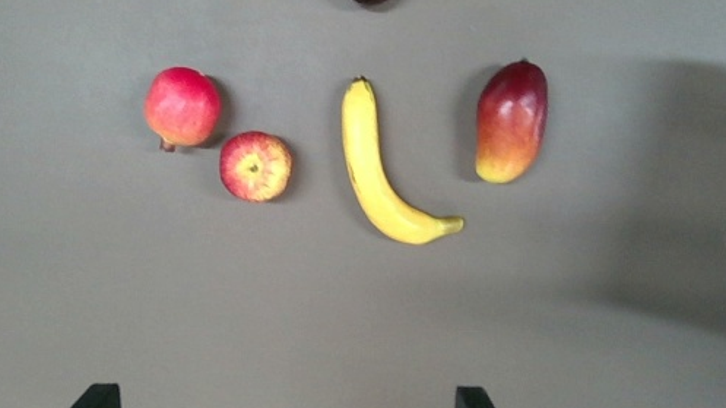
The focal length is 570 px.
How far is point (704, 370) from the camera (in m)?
0.610
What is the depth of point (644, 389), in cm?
61.8
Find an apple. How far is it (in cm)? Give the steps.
Pixel: (254, 158)
Edges: (219, 165), (291, 165)
Size in the image = 291 - 219 = 72 px
Real size ≈ 7.1 cm
Depth = focal length × real size / size in the image = 570 × 7.1 / 72 = 56.2 cm
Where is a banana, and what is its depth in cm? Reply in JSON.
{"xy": [400, 221], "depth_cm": 58.4}
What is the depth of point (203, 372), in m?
0.655
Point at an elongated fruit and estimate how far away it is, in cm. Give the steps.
Pixel: (514, 97)
Edges: (508, 182), (515, 64)
Size in the image = √((515 - 508)² + (182 - 64)²) = 118 px
Real size ≈ 11.6 cm
Depth = focal length × real size / size in the image = 570 × 11.6 / 118 = 56.0 cm
